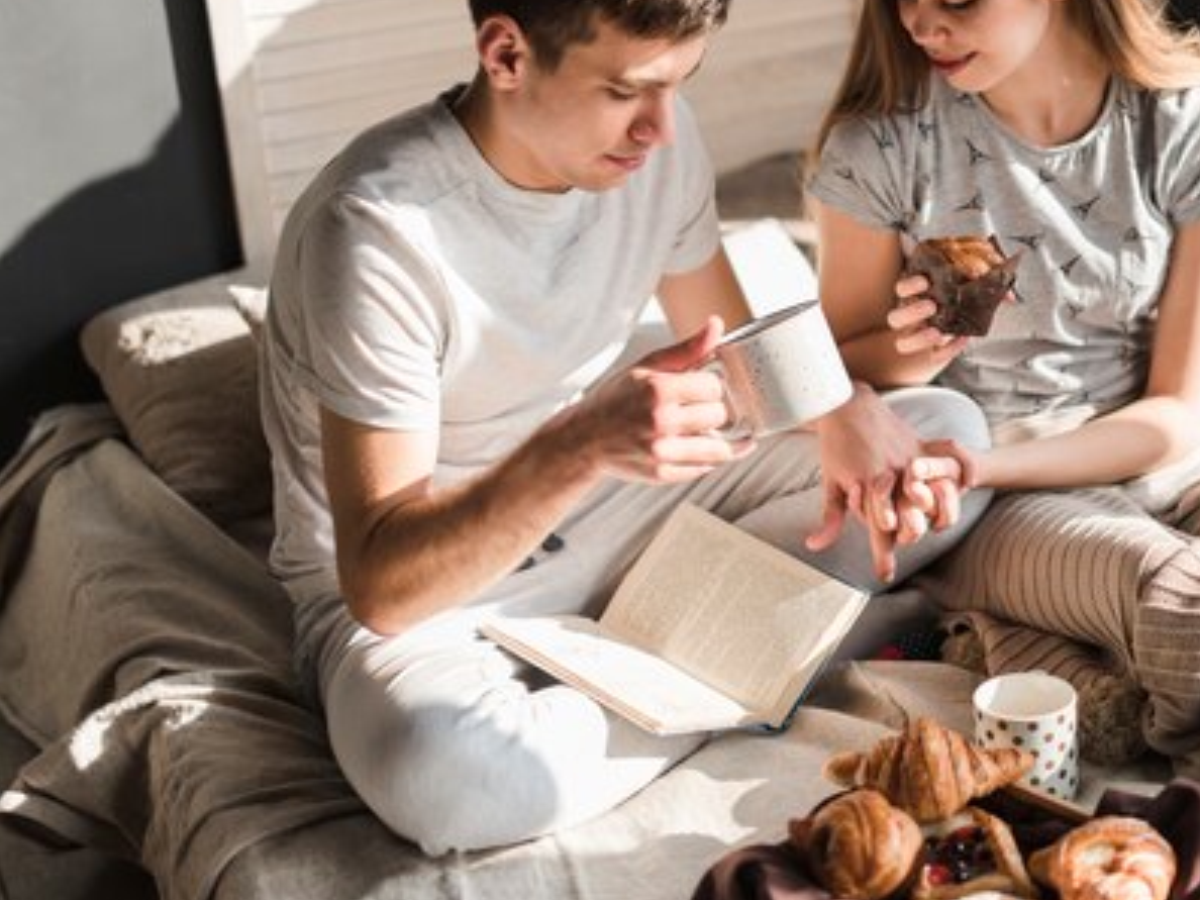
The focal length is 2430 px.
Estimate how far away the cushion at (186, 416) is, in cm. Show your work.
Endpoints: (234, 272), (234, 528)
Real size ≈ 31.1 cm
Size in pixels = 528 − 272 = 256 px
Distance from the camera = focal length × real size ÷ size in pixels = 2430 × 31.1 ÷ 256 = 295.2 cm
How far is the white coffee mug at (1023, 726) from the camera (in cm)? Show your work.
Endpoints: (1037, 671), (1037, 790)
Real size ≈ 10.8 cm
Size in pixels = 790 − 671 = 119 px
Distance from the camera = focal length × real size ÷ size in pixels = 2430 × 10.8 ÷ 119 = 220.5 cm
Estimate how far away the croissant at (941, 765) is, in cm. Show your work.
Endpoints: (826, 769), (1031, 758)
Real size ≈ 16.9 cm
Size in pixels = √((1031 − 826)² + (769 − 758)²) = 205 px
Distance from the camera = focal length × real size ÷ size in pixels = 2430 × 16.9 ÷ 205 = 200.3 cm
